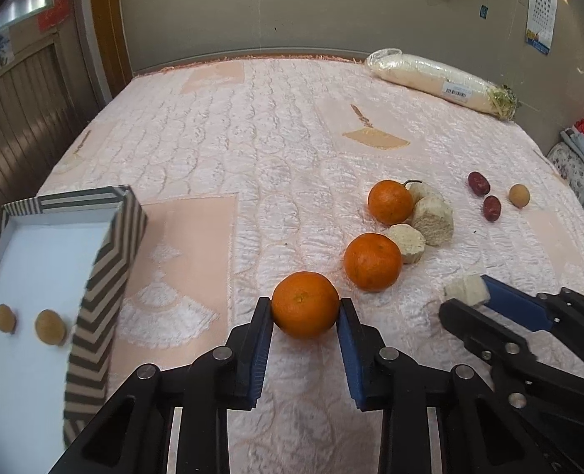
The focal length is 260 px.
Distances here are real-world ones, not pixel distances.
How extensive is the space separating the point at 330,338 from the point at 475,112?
19.49 inches

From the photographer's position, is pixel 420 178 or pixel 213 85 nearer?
pixel 420 178

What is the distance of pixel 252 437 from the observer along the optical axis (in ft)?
0.317

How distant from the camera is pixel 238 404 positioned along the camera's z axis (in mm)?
66

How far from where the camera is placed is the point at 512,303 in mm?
104

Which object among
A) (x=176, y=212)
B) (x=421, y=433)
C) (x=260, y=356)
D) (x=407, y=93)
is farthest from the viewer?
(x=407, y=93)

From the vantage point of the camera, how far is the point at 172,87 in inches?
13.68

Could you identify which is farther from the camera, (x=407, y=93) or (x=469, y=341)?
(x=407, y=93)

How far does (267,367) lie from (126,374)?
8.5 cm

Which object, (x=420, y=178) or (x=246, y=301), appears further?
(x=420, y=178)

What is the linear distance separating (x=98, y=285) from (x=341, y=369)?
14.1 cm

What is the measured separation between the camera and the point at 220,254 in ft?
0.522

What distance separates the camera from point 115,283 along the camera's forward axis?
5.08 inches

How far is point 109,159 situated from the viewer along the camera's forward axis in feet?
0.745

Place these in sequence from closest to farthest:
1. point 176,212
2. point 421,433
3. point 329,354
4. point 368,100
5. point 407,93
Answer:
point 421,433 < point 329,354 < point 176,212 < point 368,100 < point 407,93

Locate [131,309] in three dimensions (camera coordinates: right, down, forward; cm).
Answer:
(-10.1, 4.4, 13.3)

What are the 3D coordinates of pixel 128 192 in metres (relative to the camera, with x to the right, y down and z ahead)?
(-0.109, -0.030, 0.143)

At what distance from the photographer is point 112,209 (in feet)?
0.524

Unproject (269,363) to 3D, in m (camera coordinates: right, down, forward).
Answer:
(-0.012, 0.066, 0.121)

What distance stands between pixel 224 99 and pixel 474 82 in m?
0.429

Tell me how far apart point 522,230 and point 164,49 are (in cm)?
83.2

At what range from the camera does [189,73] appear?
1.273 feet

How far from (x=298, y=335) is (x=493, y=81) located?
1.027 m
